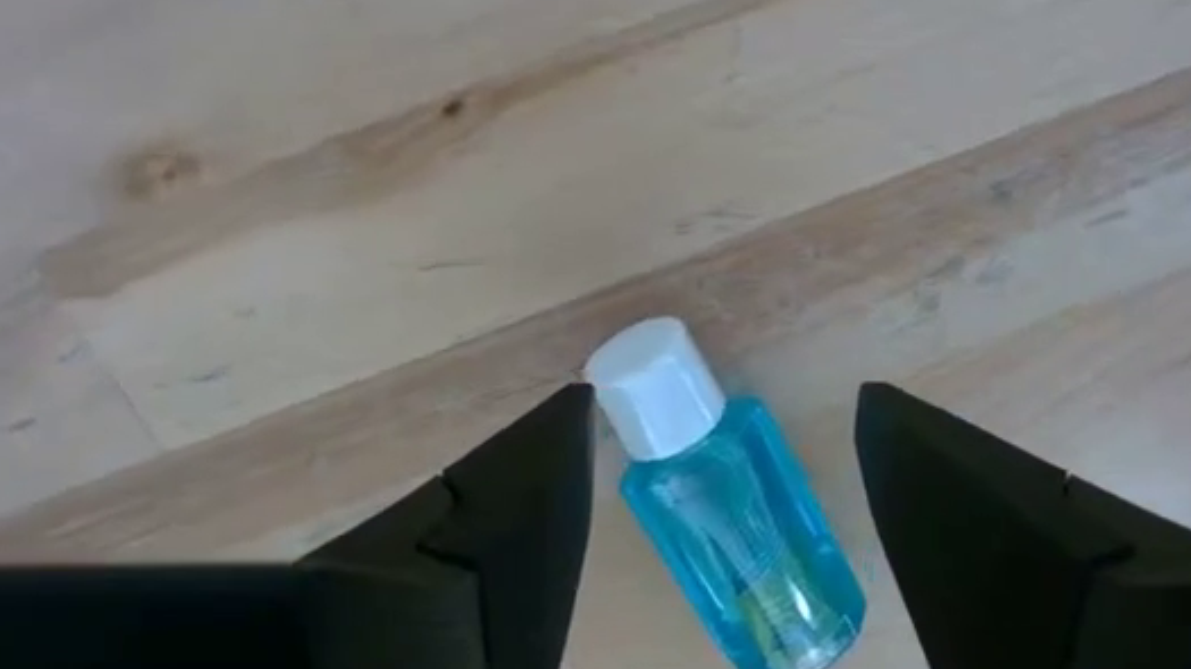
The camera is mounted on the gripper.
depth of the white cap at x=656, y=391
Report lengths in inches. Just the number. 5.5
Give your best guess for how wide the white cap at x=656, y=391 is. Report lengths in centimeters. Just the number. 2.2
